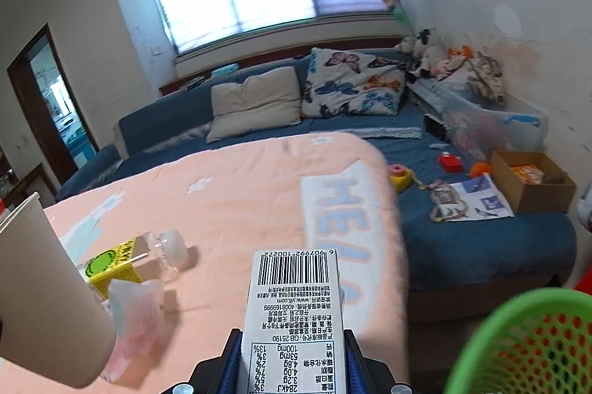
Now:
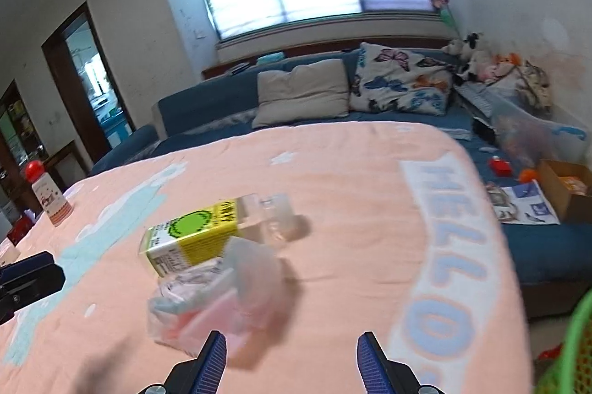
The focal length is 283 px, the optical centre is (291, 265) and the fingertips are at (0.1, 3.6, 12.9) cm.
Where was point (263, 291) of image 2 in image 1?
[142, 323]
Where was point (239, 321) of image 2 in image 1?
[126, 348]
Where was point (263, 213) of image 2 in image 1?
[154, 250]
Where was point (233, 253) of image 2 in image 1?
[115, 294]
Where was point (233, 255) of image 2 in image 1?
[115, 295]
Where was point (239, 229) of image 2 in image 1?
[134, 267]
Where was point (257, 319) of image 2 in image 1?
[139, 347]
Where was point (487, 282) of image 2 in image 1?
[360, 306]
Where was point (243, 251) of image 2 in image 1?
[124, 291]
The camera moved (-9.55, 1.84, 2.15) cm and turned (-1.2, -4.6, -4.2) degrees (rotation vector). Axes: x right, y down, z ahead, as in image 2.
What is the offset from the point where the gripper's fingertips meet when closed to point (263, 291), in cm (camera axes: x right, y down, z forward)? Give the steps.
Same point in image 1: (142, 323)
Lens distortion: too large to triangulate
Depth ≈ 21.1 cm
Right of the camera = (x - centre x) × depth / focal length = (263 - 291) × 21.1 / 283 = -2.1 cm
Down from the camera = (y - centre y) × depth / focal length = (291 - 265) × 21.1 / 283 = 1.9 cm
From the fingertips = (right, down, depth) - fingertips = (-2.1, 1.9, 21.1) - (0.1, 3.6, 12.9) = (-2.2, -1.7, 8.2) cm
Between the fingers? no
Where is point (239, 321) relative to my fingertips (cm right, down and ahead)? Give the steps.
Same point in image 1: (126, 348)
Lens distortion: too large to triangulate
Depth ≈ 20.7 cm
Right of the camera = (x - centre x) × depth / focal length = (239 - 291) × 20.7 / 283 = -3.8 cm
Down from the camera = (y - centre y) × depth / focal length = (321 - 265) × 20.7 / 283 = 4.1 cm
From the fingertips = (right, down, depth) - fingertips = (-3.8, 4.1, 20.7) - (0.1, 3.6, 12.9) = (-3.9, 0.5, 7.8) cm
Between the fingers? no
